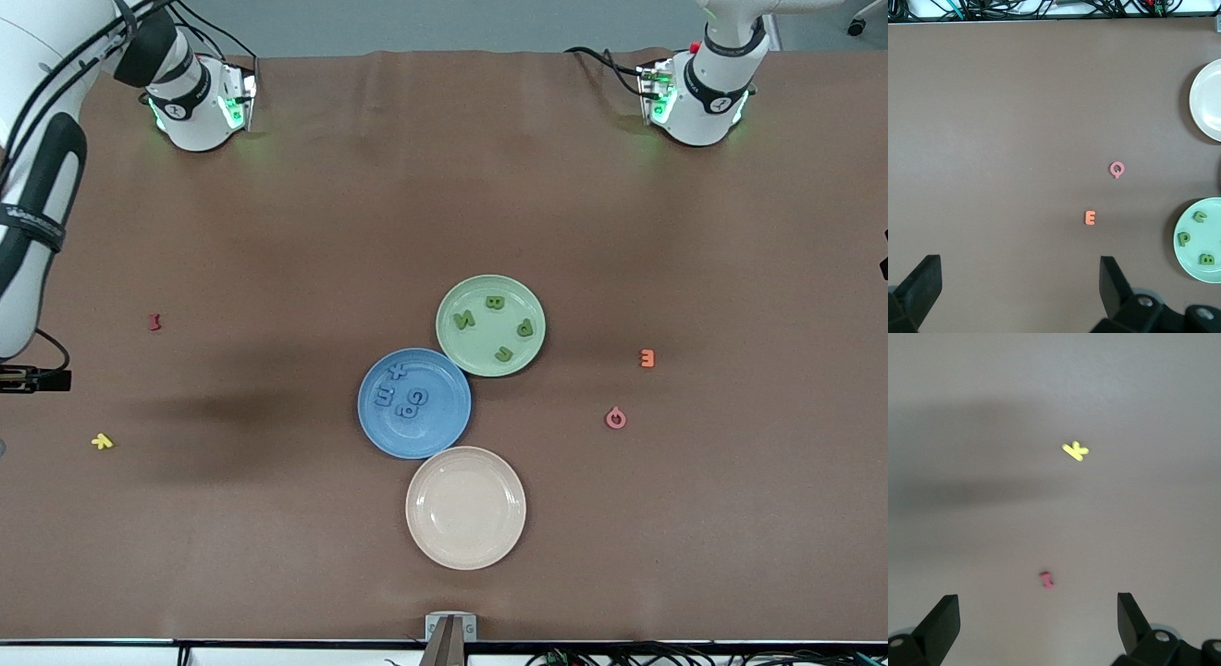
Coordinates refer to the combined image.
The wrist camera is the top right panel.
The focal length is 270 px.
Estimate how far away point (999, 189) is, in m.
0.632
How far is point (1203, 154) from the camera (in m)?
0.640
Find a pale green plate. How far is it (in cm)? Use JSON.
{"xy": [1215, 236], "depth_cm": 63.6}
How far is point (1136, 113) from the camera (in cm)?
63.7
